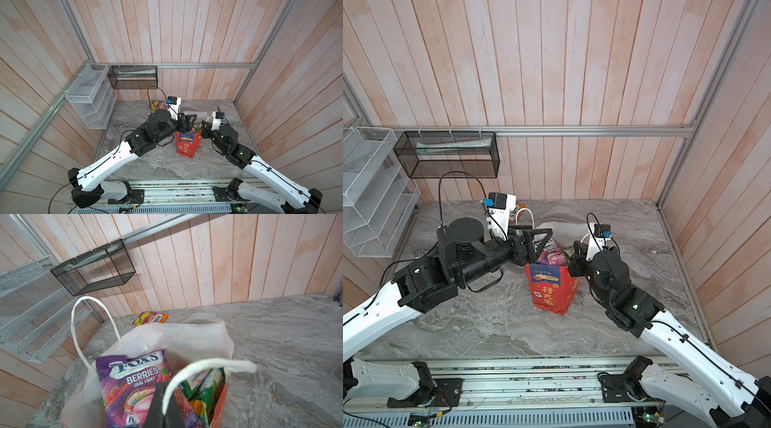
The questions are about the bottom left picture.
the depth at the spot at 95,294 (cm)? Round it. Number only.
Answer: 76
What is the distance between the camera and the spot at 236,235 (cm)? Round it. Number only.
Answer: 42
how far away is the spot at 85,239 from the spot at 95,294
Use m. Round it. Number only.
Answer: 0.29
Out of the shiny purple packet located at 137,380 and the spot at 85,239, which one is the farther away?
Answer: spot at 85,239
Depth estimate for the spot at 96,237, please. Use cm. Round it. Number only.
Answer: 54
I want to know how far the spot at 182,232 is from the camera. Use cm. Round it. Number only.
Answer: 45
